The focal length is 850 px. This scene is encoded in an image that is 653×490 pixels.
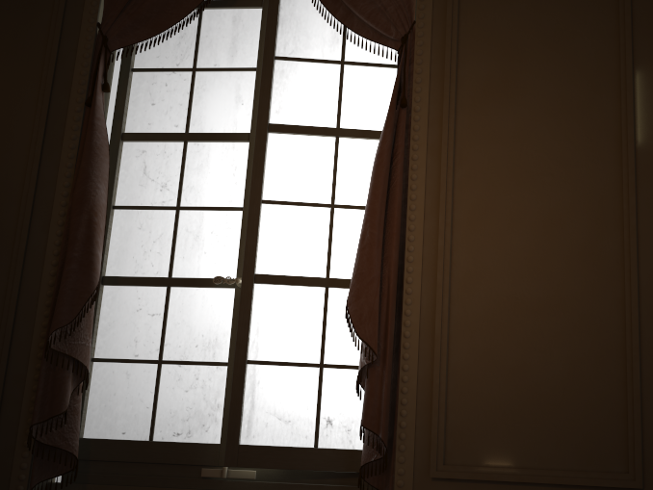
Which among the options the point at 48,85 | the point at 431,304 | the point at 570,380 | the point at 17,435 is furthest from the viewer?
the point at 48,85

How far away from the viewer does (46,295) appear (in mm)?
3306

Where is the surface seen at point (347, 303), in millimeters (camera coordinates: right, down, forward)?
(75, 209, 3049)

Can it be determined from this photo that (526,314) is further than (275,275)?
No

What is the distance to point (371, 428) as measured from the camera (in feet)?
9.55

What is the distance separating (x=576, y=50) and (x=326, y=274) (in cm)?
126

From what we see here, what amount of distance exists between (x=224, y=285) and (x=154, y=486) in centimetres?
80

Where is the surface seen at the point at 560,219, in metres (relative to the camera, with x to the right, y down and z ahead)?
(0.79, -0.09, 2.84)

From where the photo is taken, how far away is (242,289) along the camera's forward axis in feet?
10.9

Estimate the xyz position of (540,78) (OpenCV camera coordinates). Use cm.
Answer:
(77, -60, 300)

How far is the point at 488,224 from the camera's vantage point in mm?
2966

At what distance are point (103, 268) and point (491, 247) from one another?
161 centimetres

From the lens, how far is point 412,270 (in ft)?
9.99

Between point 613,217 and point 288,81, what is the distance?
148 centimetres

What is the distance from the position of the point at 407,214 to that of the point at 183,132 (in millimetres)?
1122

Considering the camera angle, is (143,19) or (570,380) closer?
(570,380)

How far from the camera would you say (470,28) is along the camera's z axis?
319 cm

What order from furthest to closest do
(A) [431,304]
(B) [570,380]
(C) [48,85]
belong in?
(C) [48,85]
(A) [431,304]
(B) [570,380]

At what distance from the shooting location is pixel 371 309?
298 centimetres

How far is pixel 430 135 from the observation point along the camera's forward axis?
316 cm

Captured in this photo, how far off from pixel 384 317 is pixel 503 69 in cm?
100

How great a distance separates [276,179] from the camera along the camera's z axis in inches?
135

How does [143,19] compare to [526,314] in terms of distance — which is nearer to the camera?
[526,314]
